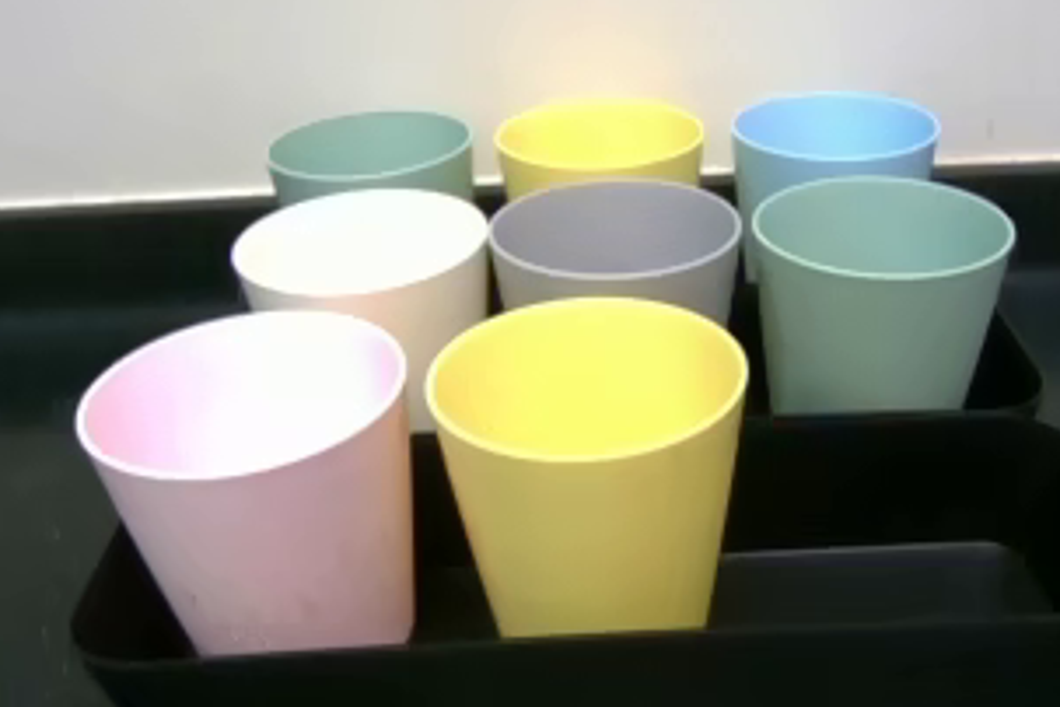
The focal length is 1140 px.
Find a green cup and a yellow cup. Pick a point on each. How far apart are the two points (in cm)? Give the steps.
Green cup: at (883, 246), depth ≈ 38.5 cm
Yellow cup: at (585, 386), depth ≈ 30.4 cm
Gap in the image plane ≈ 11.1 cm
Depth gap = 38.5 - 30.4 = 8.1 cm
Distance = √(gap in the image plane² + depth gap²) = √(11.1² + 8.1²) = 13.7 cm
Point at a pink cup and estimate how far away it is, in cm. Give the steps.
Pixel: (246, 435)
Opposite edges: (237, 317), (253, 649)
Size in pixels = √((253 - 237)² + (649 - 317)²) = 332 px
Real size ≈ 8.7 cm
Depth = focal length × real size / size in pixels = 1140 × 8.7 / 332 = 29.9 cm
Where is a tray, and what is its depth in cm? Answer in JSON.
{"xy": [935, 575], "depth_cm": 34.1}
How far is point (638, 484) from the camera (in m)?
0.26
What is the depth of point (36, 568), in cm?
36.5
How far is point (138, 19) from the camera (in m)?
0.47
